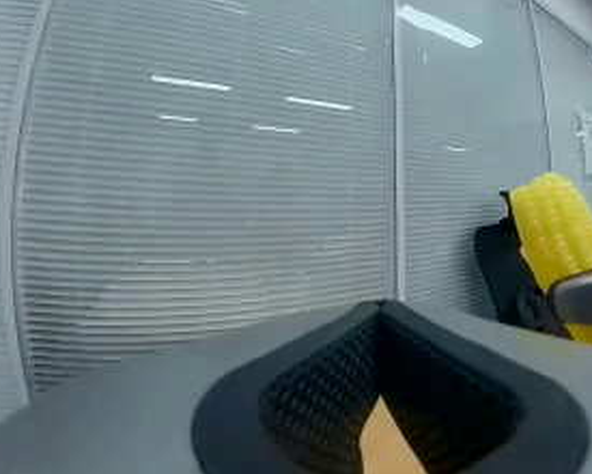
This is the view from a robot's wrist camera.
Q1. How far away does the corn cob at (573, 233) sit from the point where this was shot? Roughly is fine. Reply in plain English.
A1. Roughly 135 millimetres.

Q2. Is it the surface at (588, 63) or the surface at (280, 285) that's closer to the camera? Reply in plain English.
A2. The surface at (280, 285), by the look of it.

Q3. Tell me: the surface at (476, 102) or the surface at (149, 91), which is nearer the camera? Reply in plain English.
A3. Should be the surface at (149, 91).

